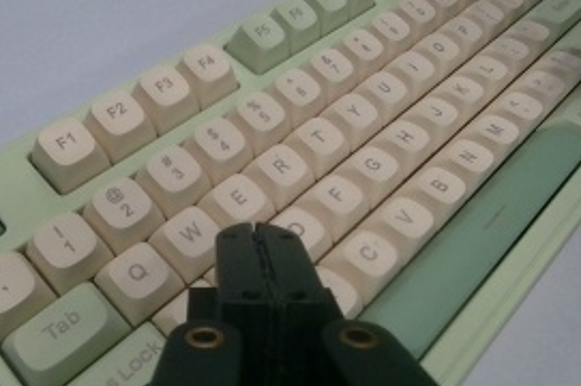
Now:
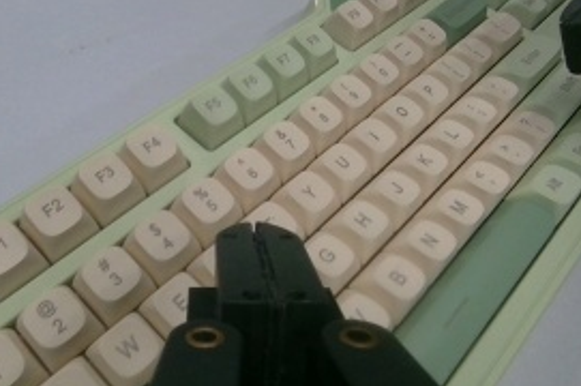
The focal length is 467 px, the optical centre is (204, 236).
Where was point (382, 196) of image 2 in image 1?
[423, 117]
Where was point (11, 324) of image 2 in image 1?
[80, 211]
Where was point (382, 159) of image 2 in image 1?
[422, 87]
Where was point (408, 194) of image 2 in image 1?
[447, 116]
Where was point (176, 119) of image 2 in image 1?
[226, 46]
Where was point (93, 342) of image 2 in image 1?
[156, 229]
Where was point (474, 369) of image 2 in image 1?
[512, 269]
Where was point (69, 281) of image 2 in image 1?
[134, 174]
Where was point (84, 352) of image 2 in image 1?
[148, 239]
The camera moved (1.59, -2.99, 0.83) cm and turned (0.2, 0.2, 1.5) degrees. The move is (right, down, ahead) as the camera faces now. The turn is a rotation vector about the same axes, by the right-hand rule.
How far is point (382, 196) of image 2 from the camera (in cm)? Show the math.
Match in image 1: (423, 117)
Lens distortion: small
Without the rotation = (423, 117) rotated by (-0.2, -0.2, -1.5) degrees = (418, 113)
Shift in y = 113 - 196 = -83 px
Pixels from centre = 113 - 236 = -123 px
Depth = (focal length * move down - pixels from centre * move ahead) / shift = (467 * (-2.99) - (-123) * 0.83) / (-83) = (-1396.33 - (-102.09)) / (-83) = -1294.24 / (-83) = 15.6 cm
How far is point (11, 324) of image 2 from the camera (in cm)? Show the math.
Match in image 1: (80, 211)
Lens distortion: small
Without the rotation = (80, 211) rotated by (-0.2, -0.2, -1.5) degrees = (78, 216)
Shift in y = 216 - 324 = -108 px
Pixels from centre = 216 - 236 = -20 px
Depth = (focal length * move down - pixels from centre * move ahead) / shift = (467 * (-2.99) - (-20) * 0.83) / (-108) = (-1396.33 - (-16.6)) / (-108) = -1379.73 / (-108) = 12.8 cm
